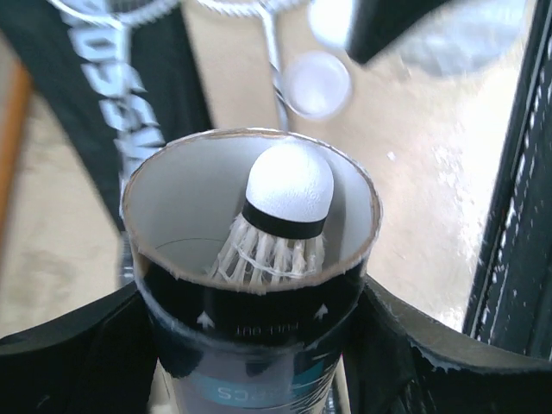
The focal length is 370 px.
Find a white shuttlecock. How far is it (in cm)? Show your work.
Location: (272, 254)
Edge pixels: (244, 205), (323, 236)
Size in the image = √((323 − 244)² + (236 − 205)²) = 85 px
Physical size ≈ 2.3 cm
Distance from the camera = focal length × physical size / size in the image = 370 × 2.3 / 85 = 10.0 cm
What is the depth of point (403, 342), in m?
0.084
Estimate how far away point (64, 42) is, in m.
0.405
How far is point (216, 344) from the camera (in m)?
0.087
